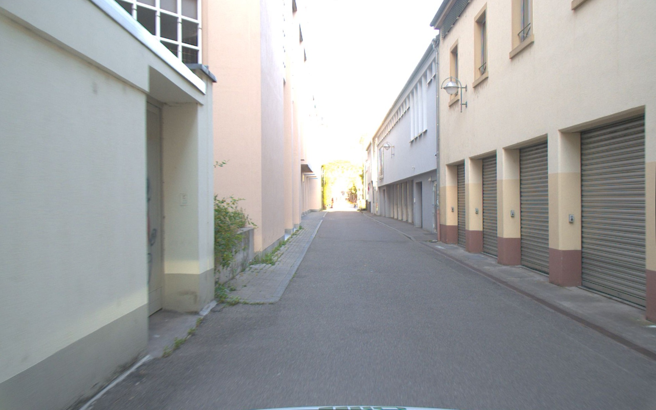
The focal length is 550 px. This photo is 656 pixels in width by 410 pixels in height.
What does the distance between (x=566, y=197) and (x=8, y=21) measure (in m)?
9.82

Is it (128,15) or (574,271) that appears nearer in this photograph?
(128,15)

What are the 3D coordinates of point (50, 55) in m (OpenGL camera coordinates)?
(-1.77, 0.87, -3.45)

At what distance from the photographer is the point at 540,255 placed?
12.6 m

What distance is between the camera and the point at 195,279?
726 centimetres

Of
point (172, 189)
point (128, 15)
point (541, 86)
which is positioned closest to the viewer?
point (128, 15)

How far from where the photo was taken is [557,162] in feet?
35.1

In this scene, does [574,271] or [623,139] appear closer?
[623,139]

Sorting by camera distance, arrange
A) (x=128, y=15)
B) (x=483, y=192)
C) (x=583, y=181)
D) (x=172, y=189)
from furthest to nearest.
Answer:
(x=483, y=192), (x=583, y=181), (x=172, y=189), (x=128, y=15)

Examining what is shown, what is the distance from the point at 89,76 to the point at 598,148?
29.7ft

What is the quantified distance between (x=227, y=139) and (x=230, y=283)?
15.3 ft

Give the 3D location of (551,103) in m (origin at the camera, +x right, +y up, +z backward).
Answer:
(4.33, 1.86, -10.95)

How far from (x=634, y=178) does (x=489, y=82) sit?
6.90 meters

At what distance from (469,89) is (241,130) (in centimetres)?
789

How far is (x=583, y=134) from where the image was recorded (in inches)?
414

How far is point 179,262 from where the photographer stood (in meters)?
7.28

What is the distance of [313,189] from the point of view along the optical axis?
65.5 m

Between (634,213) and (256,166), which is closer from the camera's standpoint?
(634,213)

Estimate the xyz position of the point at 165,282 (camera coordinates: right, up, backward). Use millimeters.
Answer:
(-2202, -1005, -7250)

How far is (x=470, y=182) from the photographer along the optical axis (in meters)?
17.4

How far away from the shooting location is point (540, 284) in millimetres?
10666

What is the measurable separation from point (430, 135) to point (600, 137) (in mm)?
14448

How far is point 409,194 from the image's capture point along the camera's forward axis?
117ft
